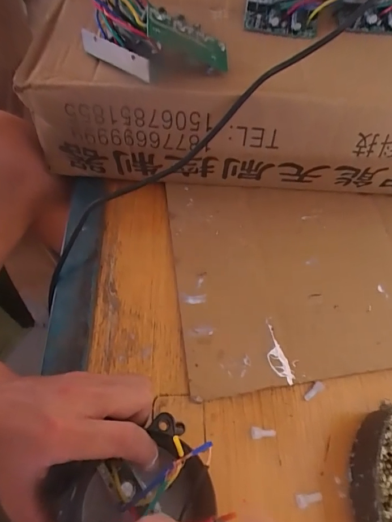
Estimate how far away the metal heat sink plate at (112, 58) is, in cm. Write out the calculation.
Opposite edges: (82, 38), (150, 72)
Real span: about 7.0 cm
Span in the image = sqrt((150 - 82)^2 + (72 - 38)^2) = 76 px
Focal length: about 350 px
Distance from the camera = focal length * real span / span in the image = 350 * 7.0 / 76 = 32.2 cm
